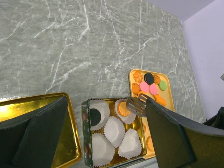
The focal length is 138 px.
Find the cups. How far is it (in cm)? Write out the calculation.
Position in the image: (113, 130)
Opposite edges: (109, 140), (119, 120)
Span in the image = √((119 - 109)² + (140 - 120)²) = 22 px
True span ≈ 6.4 cm
Distance from the camera = focal length × true span / span in the image = 138 × 6.4 / 22 = 40.1 cm
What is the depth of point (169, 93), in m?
0.59
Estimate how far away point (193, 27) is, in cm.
84.5
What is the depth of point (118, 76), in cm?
47.8
